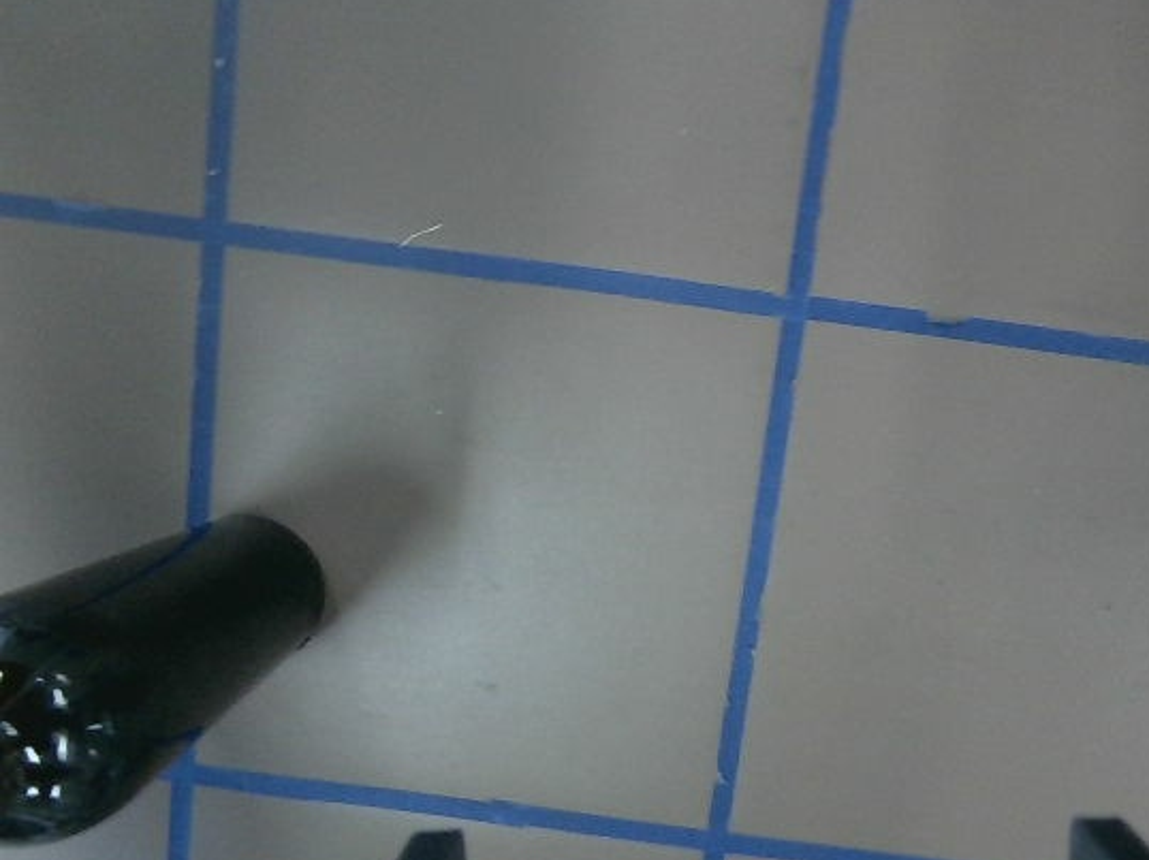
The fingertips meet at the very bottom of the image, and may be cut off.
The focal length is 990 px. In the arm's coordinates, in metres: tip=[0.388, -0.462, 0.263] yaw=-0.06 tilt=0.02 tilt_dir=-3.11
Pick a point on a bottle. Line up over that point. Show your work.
Bottle: pixel (131, 651)
Spot straight below the gripper: (730, 560)
Offset right in the image ≈ -0.175 m
Offset up in the image ≈ 0.000 m
Image right, in the arm's axes = (cos(yaw), sin(yaw)) = (cos(-0.06), sin(-0.06)) = (0.998, -0.060)
Image up, in the arm's axes = (-sin(yaw), cos(yaw)) = (0.060, 0.998)
Move = offset right × image right + offset up × image up = -0.175 × (0.998, -0.060) + 0.000 × (0.060, 0.998) = (-0.175, 0.010) m
Target = tip + move = (0.388, -0.462) + (-0.175, 0.010) = (0.213, -0.452) m
Distance to move = √((-0.175)² + 0.010²) = 0.175 m
Lined up before moving (within 0.02 m)? 0.175 ≥ 0.02, so no
